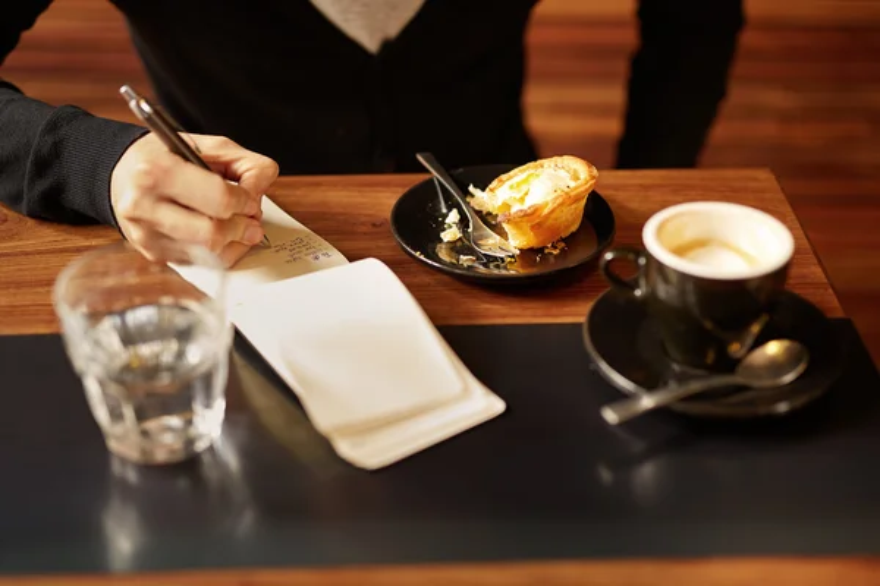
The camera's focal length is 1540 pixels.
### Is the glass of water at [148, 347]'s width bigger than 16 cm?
No

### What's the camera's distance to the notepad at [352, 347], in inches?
Roughly 33 in

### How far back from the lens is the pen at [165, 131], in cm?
Roughly 87 cm

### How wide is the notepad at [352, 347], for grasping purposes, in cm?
Roughly 8 cm

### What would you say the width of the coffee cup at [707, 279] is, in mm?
Roughly 85 mm

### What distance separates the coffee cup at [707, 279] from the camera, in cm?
Roughly 78 cm

